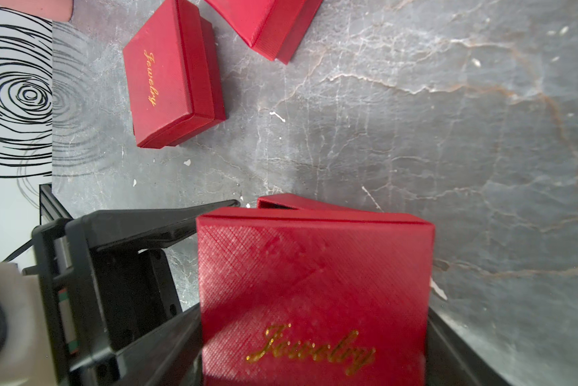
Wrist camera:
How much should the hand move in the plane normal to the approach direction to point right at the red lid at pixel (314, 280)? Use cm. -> 0.1 cm to the right; 2.6 cm up
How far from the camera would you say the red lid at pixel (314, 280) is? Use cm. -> 7.7 cm
